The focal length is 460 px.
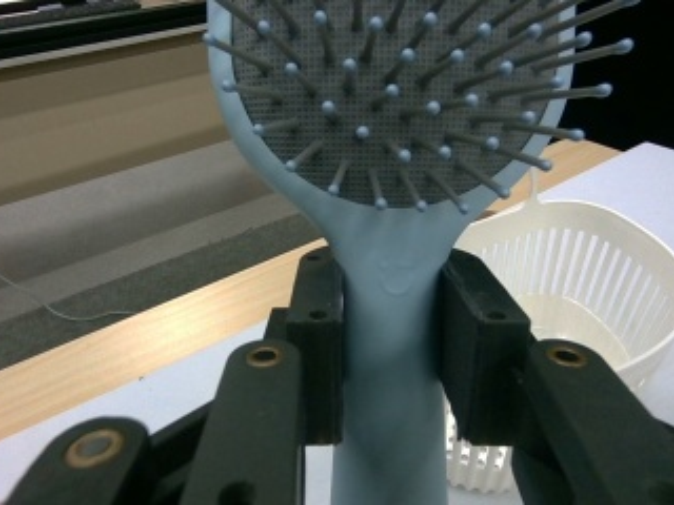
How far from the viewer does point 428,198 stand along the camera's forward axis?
8.5 cm

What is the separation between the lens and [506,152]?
3.09 inches

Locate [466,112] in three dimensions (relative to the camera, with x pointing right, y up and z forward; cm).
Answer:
(2.3, 2.5, 8.1)

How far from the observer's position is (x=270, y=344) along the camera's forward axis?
0.075 metres

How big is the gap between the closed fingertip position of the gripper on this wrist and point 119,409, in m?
0.270

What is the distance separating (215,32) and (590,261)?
0.267 metres

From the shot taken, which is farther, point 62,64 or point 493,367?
point 62,64

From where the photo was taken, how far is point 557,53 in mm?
75

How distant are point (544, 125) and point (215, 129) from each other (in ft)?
5.214

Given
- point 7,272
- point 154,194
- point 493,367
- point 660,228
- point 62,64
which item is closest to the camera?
point 493,367

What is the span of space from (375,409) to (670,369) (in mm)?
292

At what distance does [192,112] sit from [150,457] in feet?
5.116

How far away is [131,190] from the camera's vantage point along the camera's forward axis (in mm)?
2065

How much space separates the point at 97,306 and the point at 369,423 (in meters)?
1.548

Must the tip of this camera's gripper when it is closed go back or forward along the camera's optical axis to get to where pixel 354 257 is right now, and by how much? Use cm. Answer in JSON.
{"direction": "back", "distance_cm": 2.3}

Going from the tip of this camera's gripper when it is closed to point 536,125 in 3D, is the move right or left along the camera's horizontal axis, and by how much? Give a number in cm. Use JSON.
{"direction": "right", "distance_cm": 2.2}

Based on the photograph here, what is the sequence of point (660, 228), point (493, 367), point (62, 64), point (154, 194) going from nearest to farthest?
point (493, 367) → point (660, 228) → point (62, 64) → point (154, 194)

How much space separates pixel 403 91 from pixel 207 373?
0.292 metres

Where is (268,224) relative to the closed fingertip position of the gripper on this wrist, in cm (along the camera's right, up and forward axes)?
(-27.1, 11.5, 163.0)

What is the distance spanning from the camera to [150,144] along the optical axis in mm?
1466

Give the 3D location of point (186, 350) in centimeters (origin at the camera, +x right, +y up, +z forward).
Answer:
(-12.2, -8.0, 37.5)

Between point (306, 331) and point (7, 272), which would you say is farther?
point (7, 272)

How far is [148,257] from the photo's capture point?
1633 mm

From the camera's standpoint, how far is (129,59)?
1.304 metres

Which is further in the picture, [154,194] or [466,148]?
[154,194]

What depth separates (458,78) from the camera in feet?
0.260

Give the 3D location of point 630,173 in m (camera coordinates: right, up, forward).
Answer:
(0.323, 0.087, 0.490)
